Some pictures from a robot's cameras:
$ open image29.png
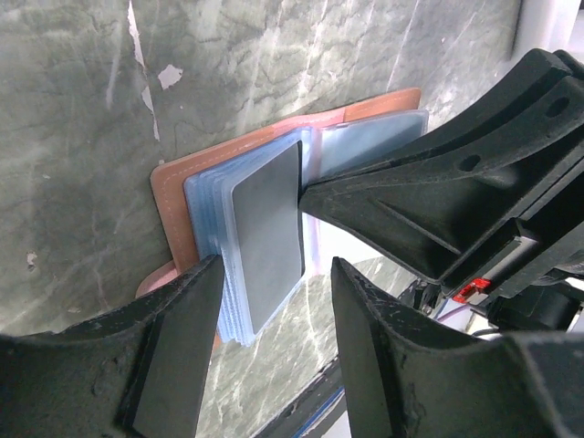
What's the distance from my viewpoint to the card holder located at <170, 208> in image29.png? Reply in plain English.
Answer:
The card holder located at <170, 208> in image29.png has a depth from the camera of 13.4 cm.
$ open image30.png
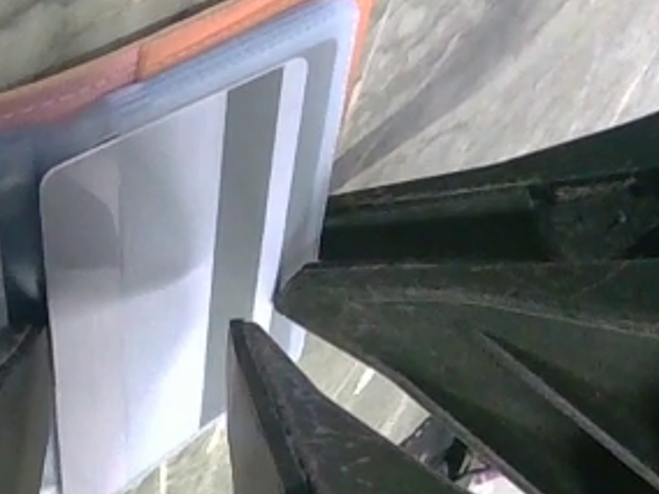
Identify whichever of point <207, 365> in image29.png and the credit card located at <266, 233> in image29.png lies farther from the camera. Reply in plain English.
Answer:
Of point <207, 365> in image29.png and the credit card located at <266, 233> in image29.png, the camera is farther from the credit card located at <266, 233> in image29.png.
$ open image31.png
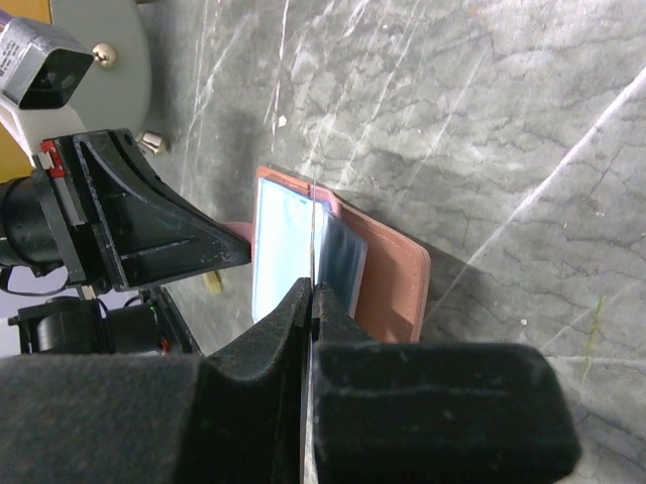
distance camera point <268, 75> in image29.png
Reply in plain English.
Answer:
Point <268, 75> in image29.png is at a depth of 14.8 cm.
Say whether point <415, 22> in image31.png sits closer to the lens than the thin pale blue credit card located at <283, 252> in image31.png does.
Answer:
Yes.
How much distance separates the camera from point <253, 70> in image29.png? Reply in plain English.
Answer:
Point <253, 70> in image29.png has a depth from the camera of 14.2 cm.
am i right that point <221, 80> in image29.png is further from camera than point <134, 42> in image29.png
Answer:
Yes.
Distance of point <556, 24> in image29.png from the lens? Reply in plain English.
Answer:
Point <556, 24> in image29.png is at a depth of 29.0 cm.
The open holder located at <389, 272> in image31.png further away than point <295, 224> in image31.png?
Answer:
No.
